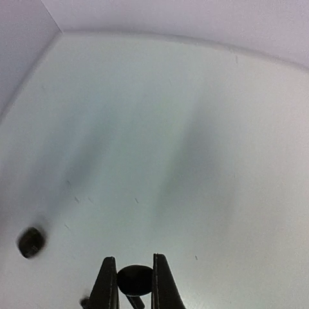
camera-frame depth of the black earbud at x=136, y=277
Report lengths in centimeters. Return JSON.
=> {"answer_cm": 9.4}
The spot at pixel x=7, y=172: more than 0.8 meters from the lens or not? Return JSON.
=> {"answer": false}
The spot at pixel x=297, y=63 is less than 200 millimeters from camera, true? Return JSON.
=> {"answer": false}
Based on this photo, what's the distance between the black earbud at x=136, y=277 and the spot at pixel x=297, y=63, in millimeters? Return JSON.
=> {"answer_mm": 473}
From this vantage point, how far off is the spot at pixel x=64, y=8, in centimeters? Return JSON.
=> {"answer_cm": 45.3}
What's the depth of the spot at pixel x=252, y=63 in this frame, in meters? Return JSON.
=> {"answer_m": 0.421}
